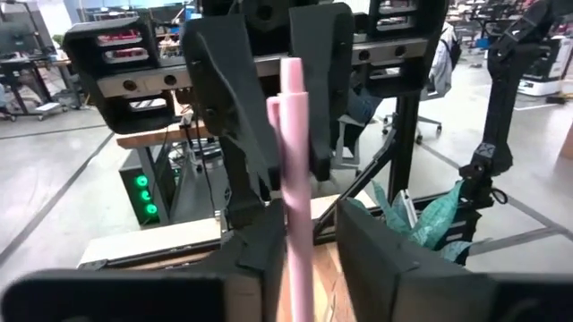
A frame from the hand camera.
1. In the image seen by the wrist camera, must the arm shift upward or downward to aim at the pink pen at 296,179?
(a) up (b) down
a
